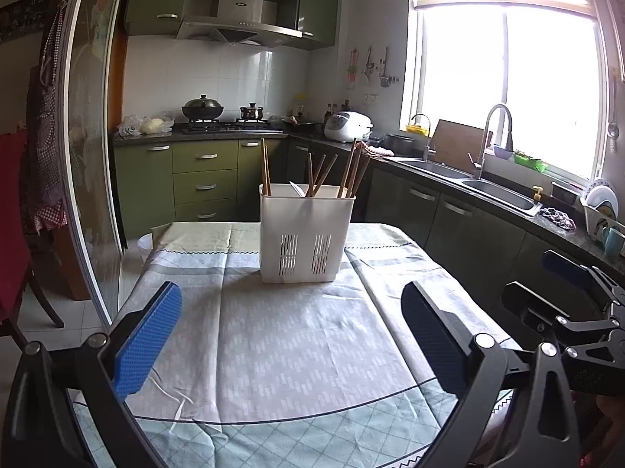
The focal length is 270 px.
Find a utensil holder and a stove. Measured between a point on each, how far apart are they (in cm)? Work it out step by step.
Utensil holder: pixel (301, 230), depth ≈ 40.4 cm
Stove: pixel (195, 127), depth ≈ 184.6 cm
Offset in the image plane ≈ 98.3 cm
Depth offset = 184.6 − 40.4 = 144.2 cm
Straight-line distance = √(offset in the image plane² + depth offset²) = √(98.3² + 144.2²) = 174.5 cm
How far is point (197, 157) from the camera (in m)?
1.705
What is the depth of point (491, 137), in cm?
113.3
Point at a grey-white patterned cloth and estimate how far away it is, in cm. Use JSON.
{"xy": [310, 383], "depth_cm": 26.2}
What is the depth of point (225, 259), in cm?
49.2
